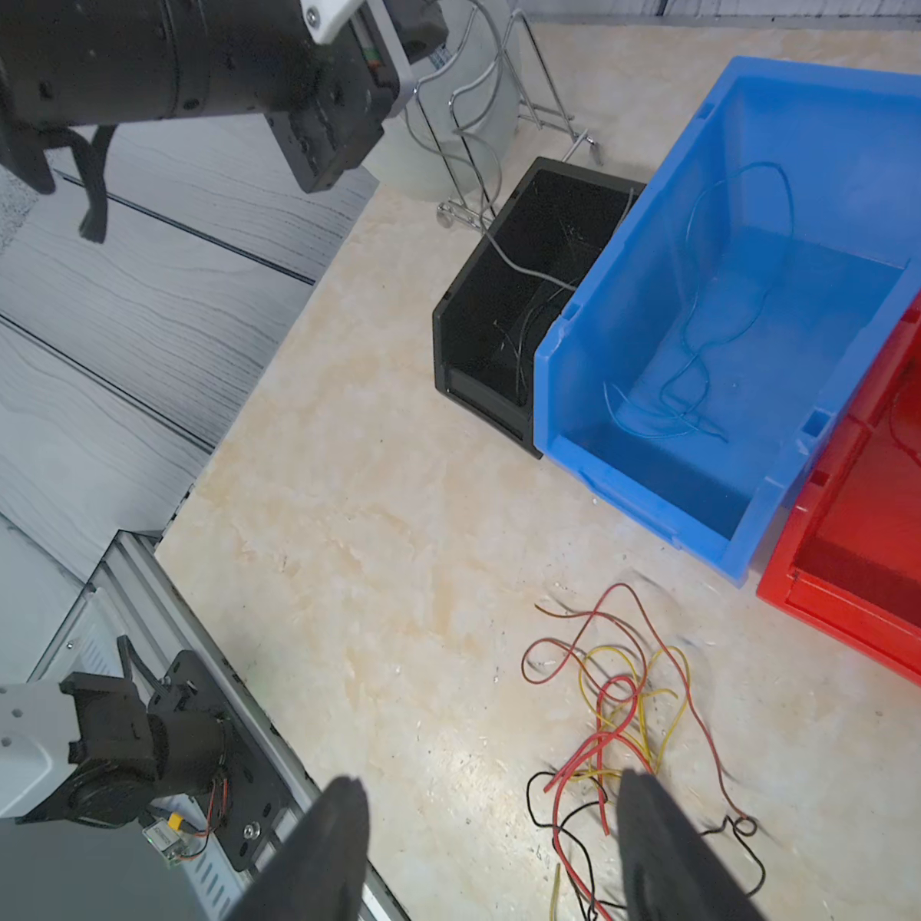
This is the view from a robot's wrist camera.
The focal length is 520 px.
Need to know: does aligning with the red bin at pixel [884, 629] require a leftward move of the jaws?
no
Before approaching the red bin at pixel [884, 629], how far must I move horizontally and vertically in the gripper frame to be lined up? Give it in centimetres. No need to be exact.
19 cm to the right, 8 cm down
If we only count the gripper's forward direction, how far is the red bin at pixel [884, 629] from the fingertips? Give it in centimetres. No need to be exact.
14 cm
